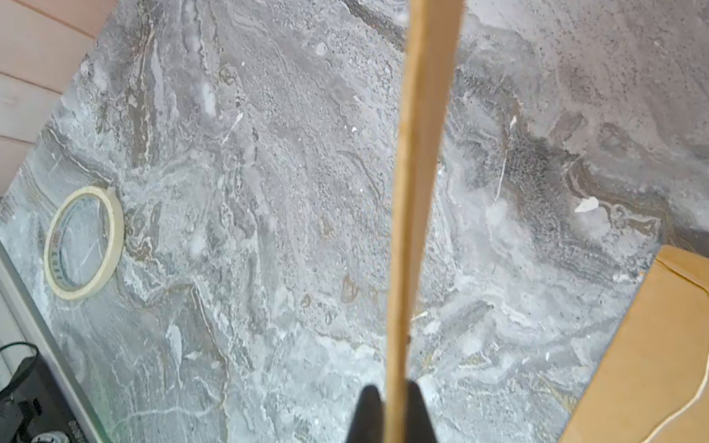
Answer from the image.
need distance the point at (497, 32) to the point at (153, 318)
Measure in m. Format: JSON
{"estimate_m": 0.332}
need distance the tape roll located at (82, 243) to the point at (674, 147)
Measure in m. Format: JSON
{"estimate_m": 0.474}
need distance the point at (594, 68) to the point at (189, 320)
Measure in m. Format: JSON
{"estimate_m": 0.331}
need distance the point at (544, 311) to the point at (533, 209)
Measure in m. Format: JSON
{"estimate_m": 0.053}
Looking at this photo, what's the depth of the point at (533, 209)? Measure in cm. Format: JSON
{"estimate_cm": 27.9}
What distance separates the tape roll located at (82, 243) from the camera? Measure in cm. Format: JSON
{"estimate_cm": 46.8}
